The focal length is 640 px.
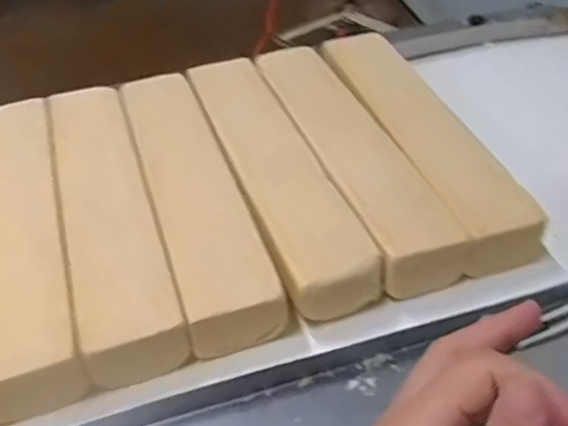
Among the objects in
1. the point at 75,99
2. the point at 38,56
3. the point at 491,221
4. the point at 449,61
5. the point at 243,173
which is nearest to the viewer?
the point at 491,221

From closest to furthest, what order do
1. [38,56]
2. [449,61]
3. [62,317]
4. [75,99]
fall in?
[62,317]
[75,99]
[449,61]
[38,56]

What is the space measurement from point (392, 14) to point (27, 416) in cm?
228.8

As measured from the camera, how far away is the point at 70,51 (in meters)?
2.689

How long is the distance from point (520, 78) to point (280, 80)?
1.114 feet

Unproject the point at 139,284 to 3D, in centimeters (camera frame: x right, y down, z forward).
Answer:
(-11.0, 5.4, 49.2)

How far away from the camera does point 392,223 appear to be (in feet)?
1.719

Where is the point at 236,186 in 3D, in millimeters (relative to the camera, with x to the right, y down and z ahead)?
(-42, -25, 567)

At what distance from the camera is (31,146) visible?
0.612 metres

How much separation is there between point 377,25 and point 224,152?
191.5cm

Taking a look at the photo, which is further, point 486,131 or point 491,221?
point 486,131

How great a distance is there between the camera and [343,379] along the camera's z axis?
0.473m

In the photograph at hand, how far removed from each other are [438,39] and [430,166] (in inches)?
12.00

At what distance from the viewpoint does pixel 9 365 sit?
441mm

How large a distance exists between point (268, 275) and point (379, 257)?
0.089 m

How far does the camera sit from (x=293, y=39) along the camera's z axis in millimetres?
2272

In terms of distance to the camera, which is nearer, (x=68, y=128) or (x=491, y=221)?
(x=491, y=221)

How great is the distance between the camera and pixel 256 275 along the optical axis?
1.612ft

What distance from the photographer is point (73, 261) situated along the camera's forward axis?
50.5 centimetres

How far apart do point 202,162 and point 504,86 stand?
43.8 cm

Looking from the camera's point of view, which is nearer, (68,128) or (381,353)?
(381,353)

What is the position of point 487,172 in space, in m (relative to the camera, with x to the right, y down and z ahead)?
(0.178, -0.036, 0.553)

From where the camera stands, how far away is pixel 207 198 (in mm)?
557
